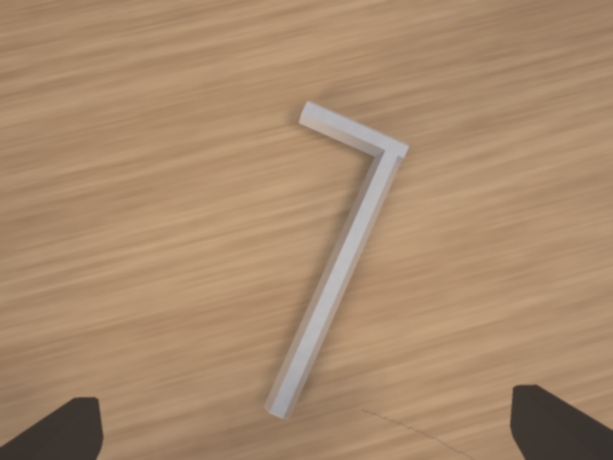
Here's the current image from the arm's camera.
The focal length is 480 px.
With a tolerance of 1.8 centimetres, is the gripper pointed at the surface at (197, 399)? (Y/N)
N
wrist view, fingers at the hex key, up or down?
up
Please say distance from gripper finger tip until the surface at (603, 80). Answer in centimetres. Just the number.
14
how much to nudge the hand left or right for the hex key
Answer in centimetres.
1 to the right
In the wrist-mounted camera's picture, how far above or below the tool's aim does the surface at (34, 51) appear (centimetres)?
8 up
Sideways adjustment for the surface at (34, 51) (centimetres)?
8 to the left
